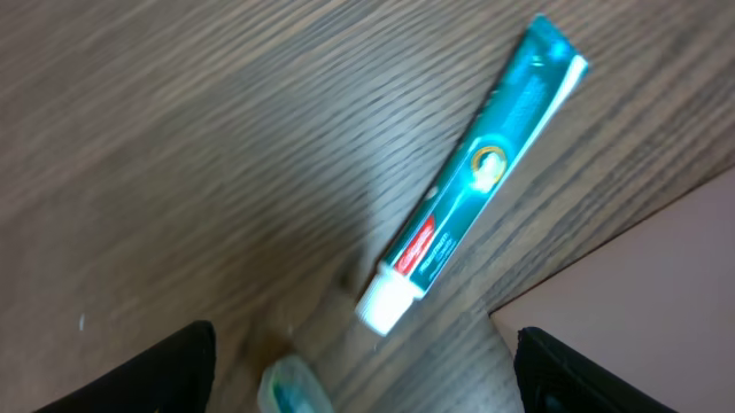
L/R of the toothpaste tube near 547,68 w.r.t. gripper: right
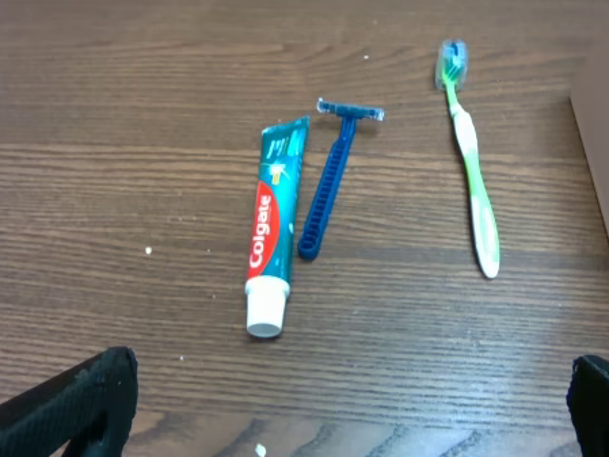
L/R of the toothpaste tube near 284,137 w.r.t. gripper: left
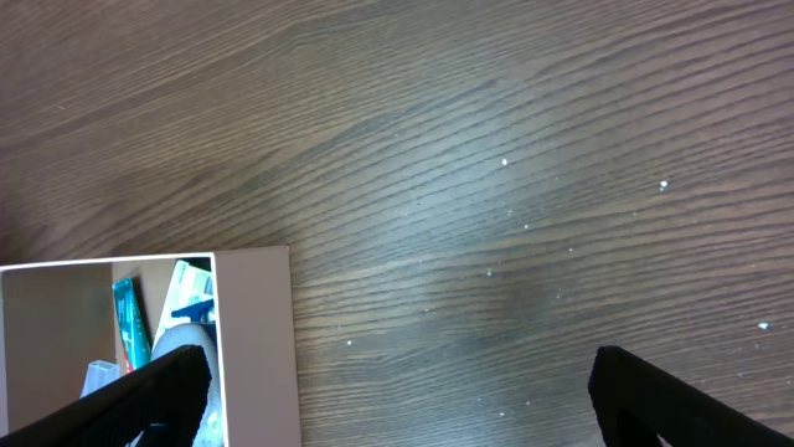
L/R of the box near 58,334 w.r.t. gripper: left
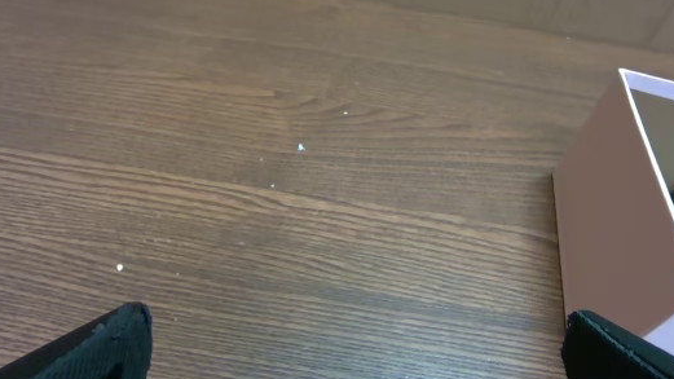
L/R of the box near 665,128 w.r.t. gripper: right
